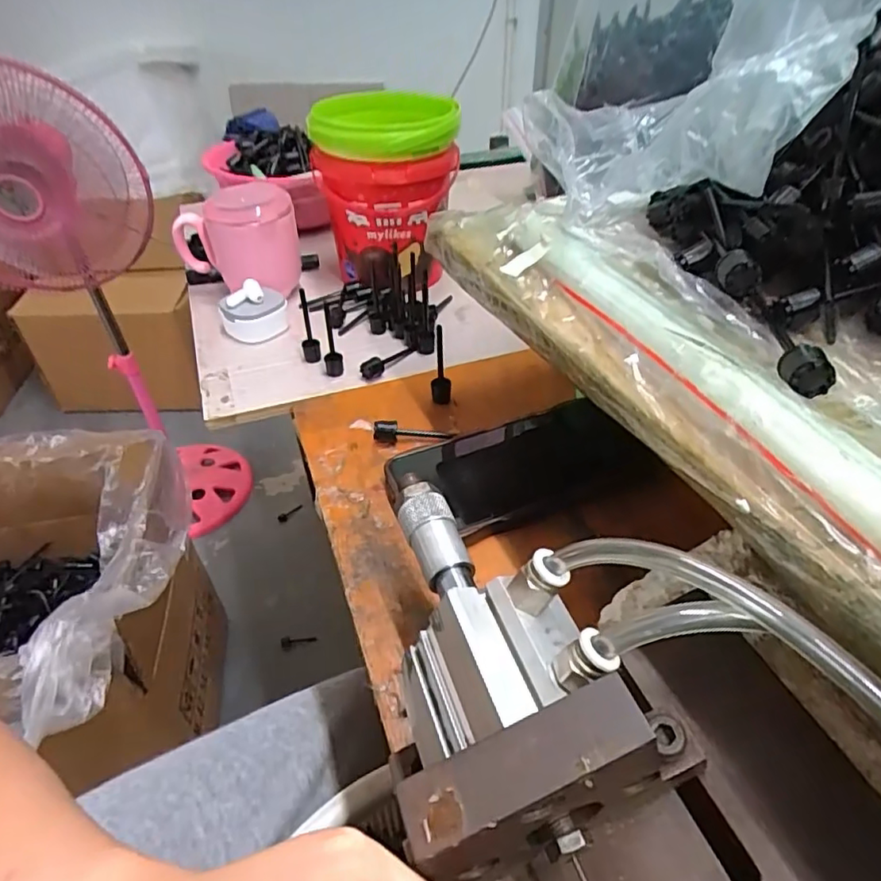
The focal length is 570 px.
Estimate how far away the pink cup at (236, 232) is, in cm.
54.0
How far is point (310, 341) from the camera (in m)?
0.461
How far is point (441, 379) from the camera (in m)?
0.410
